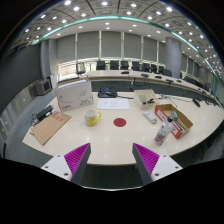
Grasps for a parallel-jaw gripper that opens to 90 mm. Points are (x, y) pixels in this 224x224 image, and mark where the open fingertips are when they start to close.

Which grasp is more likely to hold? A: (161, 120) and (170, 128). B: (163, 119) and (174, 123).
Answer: B

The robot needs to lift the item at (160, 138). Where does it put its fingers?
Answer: [[162, 119], [173, 126]]

